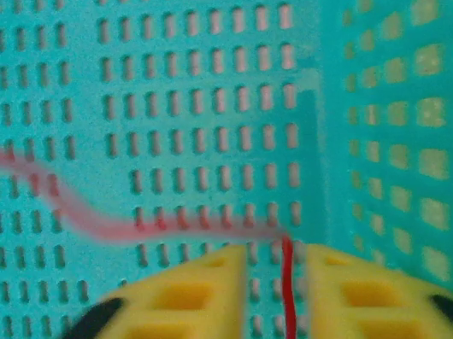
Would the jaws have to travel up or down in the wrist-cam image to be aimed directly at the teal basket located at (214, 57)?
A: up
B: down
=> A
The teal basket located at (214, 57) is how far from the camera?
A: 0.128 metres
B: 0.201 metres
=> A
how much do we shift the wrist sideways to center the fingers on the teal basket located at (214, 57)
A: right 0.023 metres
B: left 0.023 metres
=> B
